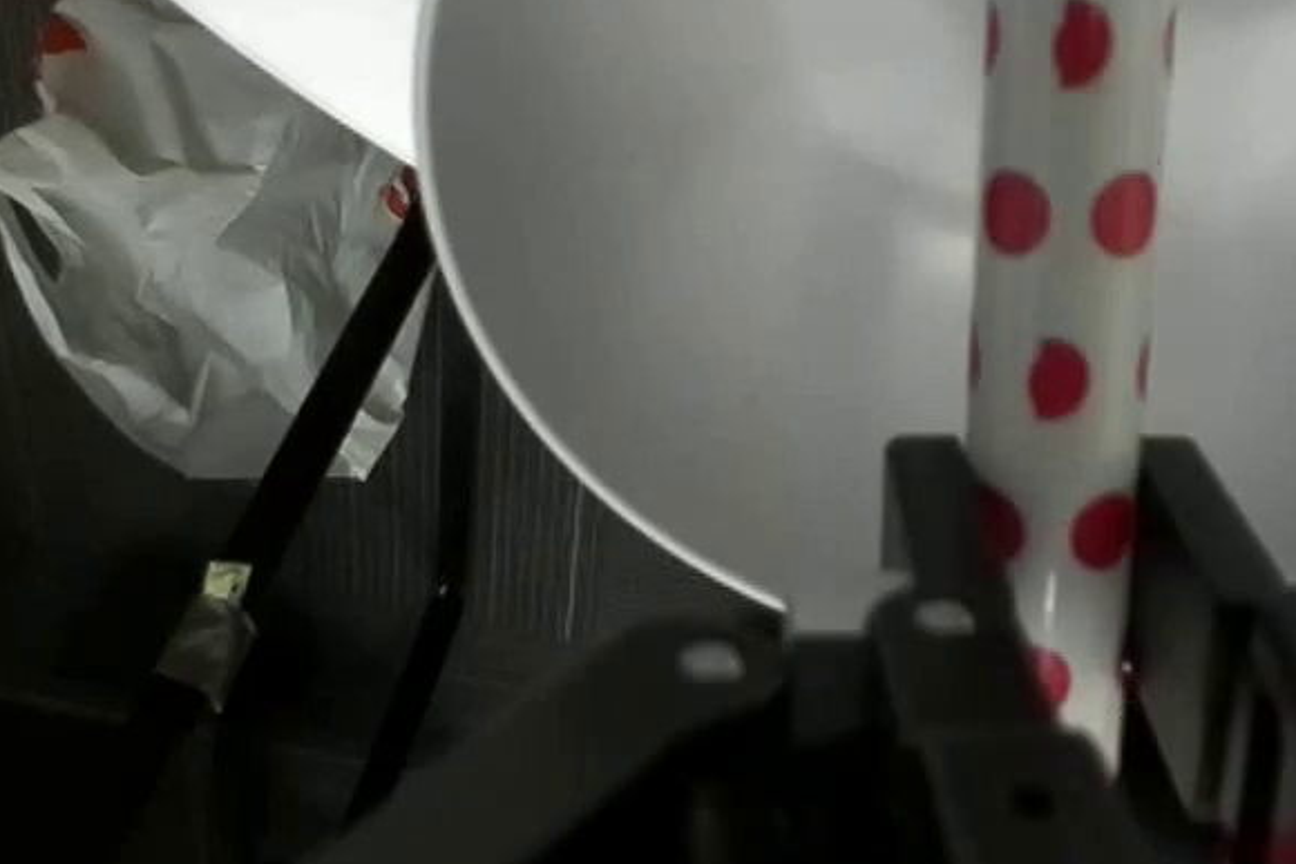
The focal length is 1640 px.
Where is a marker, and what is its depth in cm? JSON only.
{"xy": [1069, 137], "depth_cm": 15.1}
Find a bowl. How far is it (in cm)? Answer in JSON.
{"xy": [640, 114], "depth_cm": 25.1}
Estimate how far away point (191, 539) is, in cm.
153.9
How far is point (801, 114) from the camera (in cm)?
27.0
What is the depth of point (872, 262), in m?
0.281
